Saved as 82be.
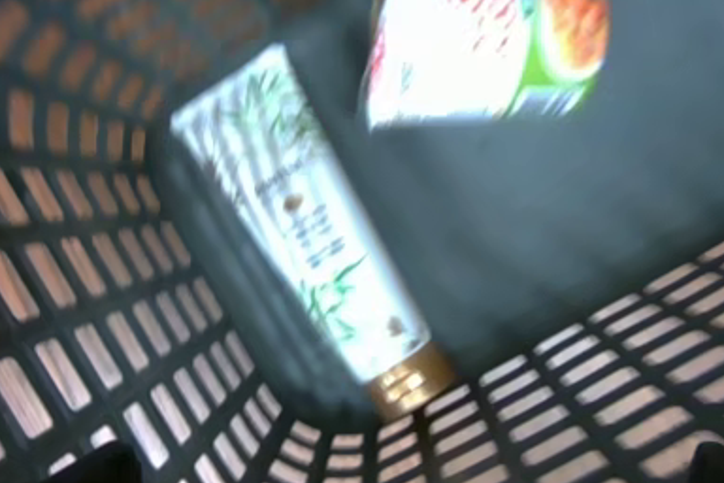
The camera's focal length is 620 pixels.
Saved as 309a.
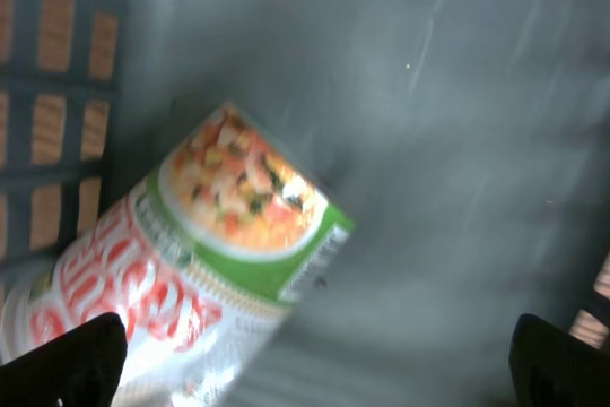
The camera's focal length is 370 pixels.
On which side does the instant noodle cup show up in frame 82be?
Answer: right
